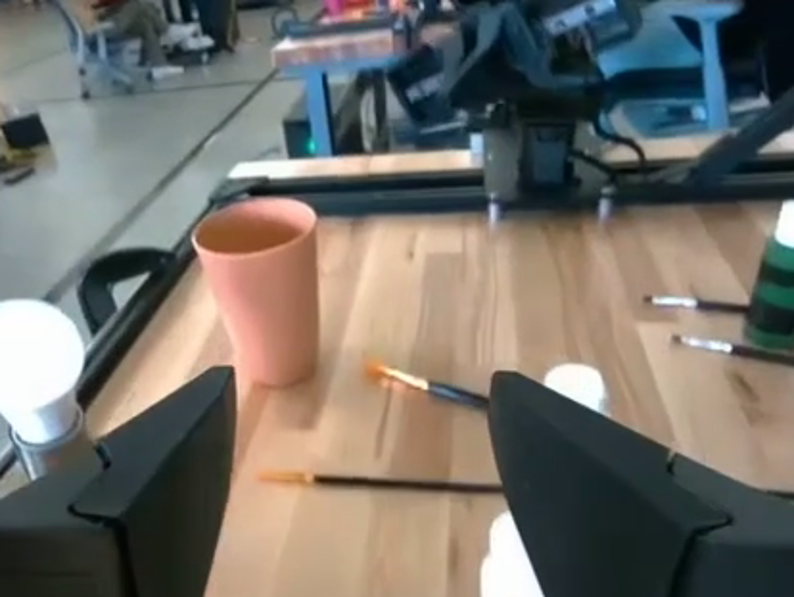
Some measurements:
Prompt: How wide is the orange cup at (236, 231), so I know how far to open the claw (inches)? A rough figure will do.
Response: Probably around 3 inches.

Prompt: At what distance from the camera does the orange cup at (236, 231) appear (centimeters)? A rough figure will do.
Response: It's roughly 45 centimeters from the lens.

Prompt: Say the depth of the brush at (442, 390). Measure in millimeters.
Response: I'd estimate 437 millimeters.

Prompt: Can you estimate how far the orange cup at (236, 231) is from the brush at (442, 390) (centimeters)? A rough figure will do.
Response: Close to 19 centimeters.

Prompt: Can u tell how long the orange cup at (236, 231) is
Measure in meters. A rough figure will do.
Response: Roughly 0.14 meters.

